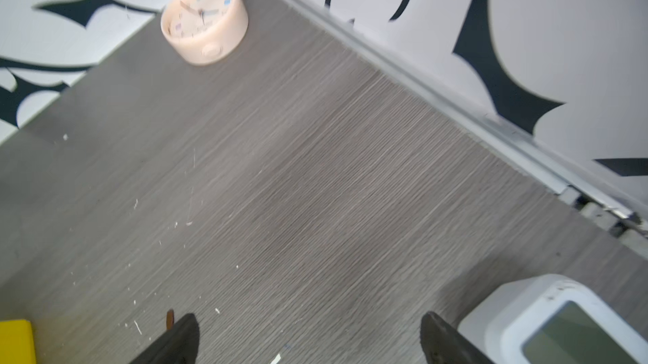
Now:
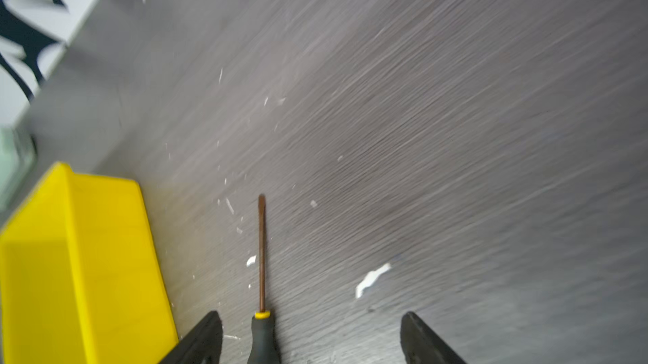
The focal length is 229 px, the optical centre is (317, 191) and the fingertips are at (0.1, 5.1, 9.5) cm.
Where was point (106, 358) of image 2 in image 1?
out of view
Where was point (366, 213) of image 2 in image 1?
[259, 312]
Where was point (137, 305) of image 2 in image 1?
out of view
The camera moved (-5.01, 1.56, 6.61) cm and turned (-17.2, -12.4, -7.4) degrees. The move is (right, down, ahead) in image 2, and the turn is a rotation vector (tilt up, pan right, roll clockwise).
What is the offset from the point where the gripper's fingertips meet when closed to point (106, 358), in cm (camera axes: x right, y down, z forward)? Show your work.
In image 1: out of view, so can't triangulate
Estimated depth ≈ 19.2 cm
Right of the camera ≈ -17.8 cm
Down from the camera ≈ 13.1 cm
Offset = (right, down, depth) − fingertips = (-17.8, 13.1, 19.2) − (0.1, 5.1, 9.5) = (-17.9, 8.0, 9.7) cm
Would the fingertips close on that exact spot? no
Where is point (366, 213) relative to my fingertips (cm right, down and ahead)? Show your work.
In image 1: (259, 312)
Lens distortion: small
Corrected for the turn = (259, 312) rotated by (17.2, 12.4, 7.4) degrees = (304, 227)
Parallax in x = 304 − 366 = -62 px
Pixels from centre = 304 − 317 = -13 px
Depth = (focal length × move right − pixels from centre × move ahead) ÷ parallax = (229 × (-5.01) − (-13) × 6.61) ÷ (-62) = (-1147.29 − (-85.93)) ÷ (-62) = -1061.36 ÷ (-62) = 17.1 cm
Right of the camera = (x − centre x) × depth ÷ focal length = (366 − 317) × 17.1 ÷ 229 = 3.7 cm
Down from the camera = (y − centre y) × depth ÷ focal length = (213 − 191) × 17.1 ÷ 229 = 1.6 cm
Offset = (right, down, depth) − fingertips = (3.7, 1.6, 17.1) − (0.1, 5.1, 9.5) = (3.6, -3.5, 7.6) cm
Would the fingertips close on that exact spot? no
